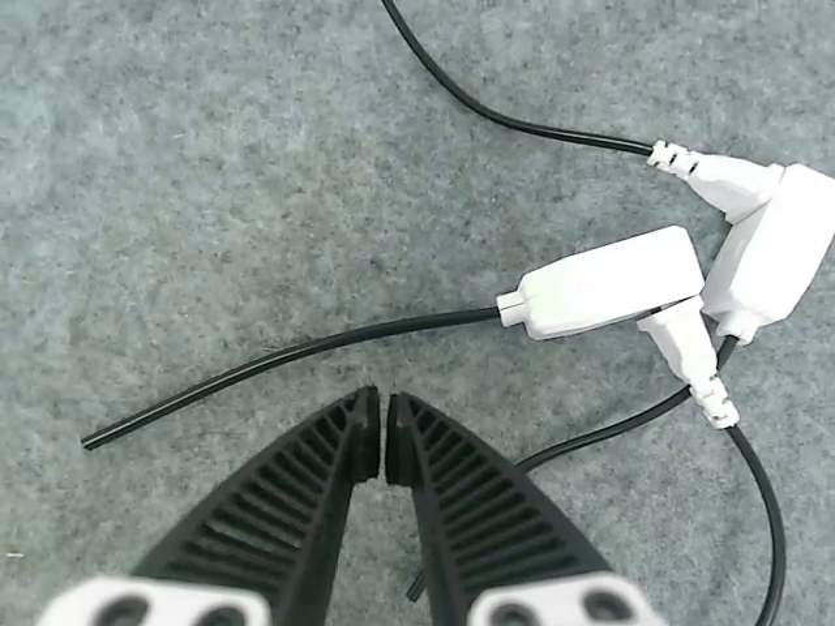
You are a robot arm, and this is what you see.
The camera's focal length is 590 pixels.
**3 cm wide hole, the white plug seen at (604,286) pass or not
Answer in JSON.**
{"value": true}

**Say the depth of the white plug seen at (604,286). I need it in centimeters. Answer in JSON.**
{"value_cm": 15.5}

**real length of the white plug seen at (604,286), in centimeters? Answer in JSON.**
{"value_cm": 5.2}

